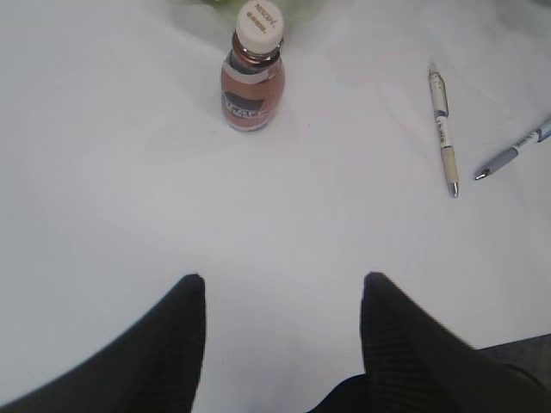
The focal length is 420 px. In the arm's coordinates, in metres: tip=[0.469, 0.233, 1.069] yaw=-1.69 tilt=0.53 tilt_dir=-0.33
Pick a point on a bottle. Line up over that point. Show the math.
Bottle: pixel (253, 73)
Going straight down, the gripper lands at: (242, 271)
Gap right in the image ≈ 0.001 m
Gap up in the image ≈ 0.152 m
Image right, in the arm's axes = (cos(yaw), sin(yaw)) = (cos(-1.69), sin(-1.69)) = (-0.119, -0.993)
Image up, in the arm's axes = (-sin(yaw), cos(yaw)) = (0.993, -0.119)
Move = gap right * image right + gap up * image up = 0.001 * (-0.119, -0.993) + 0.152 * (0.993, -0.119) = (0.151, -0.019) m
Target = tip + move = (0.469, 0.233) + (0.151, -0.019) = (0.620, 0.214) m
Distance to move = sqrt(0.151^2 + (-0.019)^2) = 0.152 m
Lined up to begin with (within 0.02 m)? 0.152 >= 0.02, so no
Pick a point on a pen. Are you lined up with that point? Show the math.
Pen: pixel (436, 83)
Going straight down, the gripper lands at: (242, 271)
Gap right in the image ≈ 0.210 m
Gap up in the image ≈ 0.204 m
Image right, in the arm's axes = (cos(yaw), sin(yaw)) = (cos(-1.69), sin(-1.69)) = (-0.119, -0.993)
Image up, in the arm's axes = (-sin(yaw), cos(yaw)) = (0.993, -0.119)
Move = gap right * image right + gap up * image up = 0.210 * (-0.119, -0.993) + 0.204 * (0.993, -0.119) = (0.178, -0.233) m
Target = tip + move = (0.469, 0.233) + (0.178, -0.233) = (0.647, 0.000) m
Distance to move = sqrt(0.178^2 + (-0.233)^2) = 0.293 m
Lined up (within 0.02 m)? 0.293 >= 0.02, so no
